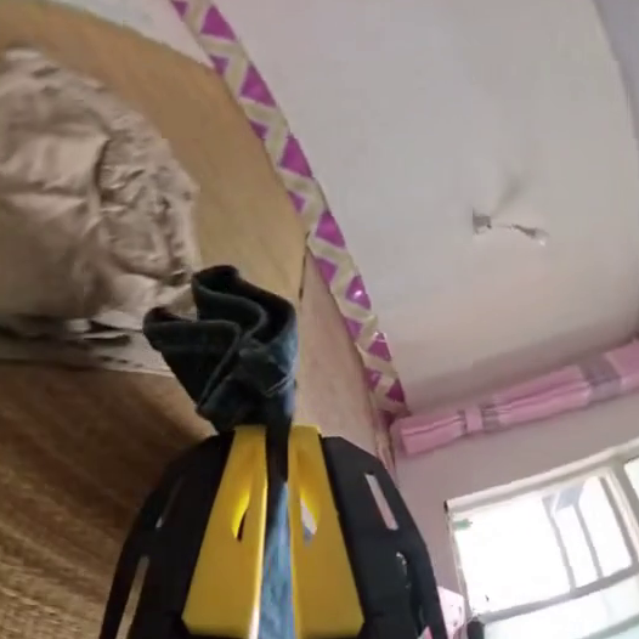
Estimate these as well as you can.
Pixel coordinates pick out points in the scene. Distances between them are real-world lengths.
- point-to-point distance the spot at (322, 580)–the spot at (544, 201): 266.7 cm
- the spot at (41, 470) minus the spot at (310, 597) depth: 15.4 cm
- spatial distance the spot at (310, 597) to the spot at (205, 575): 2.3 cm
